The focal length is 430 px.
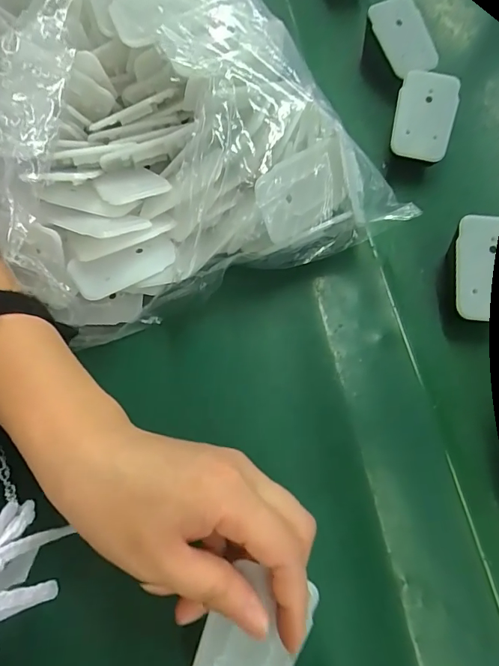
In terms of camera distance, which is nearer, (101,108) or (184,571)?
(184,571)

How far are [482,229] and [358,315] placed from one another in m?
0.09

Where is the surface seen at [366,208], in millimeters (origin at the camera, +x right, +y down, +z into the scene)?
(76, -82, 281)

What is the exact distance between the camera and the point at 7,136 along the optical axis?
0.25 m

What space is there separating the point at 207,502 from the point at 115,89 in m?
0.30

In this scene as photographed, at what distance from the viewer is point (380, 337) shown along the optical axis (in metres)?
0.29

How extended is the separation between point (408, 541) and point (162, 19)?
1.129 feet

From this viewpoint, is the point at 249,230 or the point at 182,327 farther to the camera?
the point at 182,327

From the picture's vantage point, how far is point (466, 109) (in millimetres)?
323

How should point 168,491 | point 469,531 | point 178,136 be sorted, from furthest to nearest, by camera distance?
point 178,136 > point 469,531 > point 168,491

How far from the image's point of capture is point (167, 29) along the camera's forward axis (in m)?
0.26

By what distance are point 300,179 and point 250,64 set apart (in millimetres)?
76

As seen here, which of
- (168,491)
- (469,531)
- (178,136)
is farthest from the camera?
(178,136)

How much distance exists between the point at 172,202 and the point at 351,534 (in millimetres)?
233

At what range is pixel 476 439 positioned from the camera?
10.64 inches

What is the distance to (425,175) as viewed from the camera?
1.064 feet

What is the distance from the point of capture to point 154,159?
1.023ft

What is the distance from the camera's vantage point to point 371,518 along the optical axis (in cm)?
25.0

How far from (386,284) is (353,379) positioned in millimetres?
74

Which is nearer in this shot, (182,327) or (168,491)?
(168,491)

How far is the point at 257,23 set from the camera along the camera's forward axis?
26.4 cm

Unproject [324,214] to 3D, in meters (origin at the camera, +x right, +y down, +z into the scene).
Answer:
(0.047, -0.075, 0.271)

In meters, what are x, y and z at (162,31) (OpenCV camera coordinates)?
(-0.053, -0.183, 0.260)
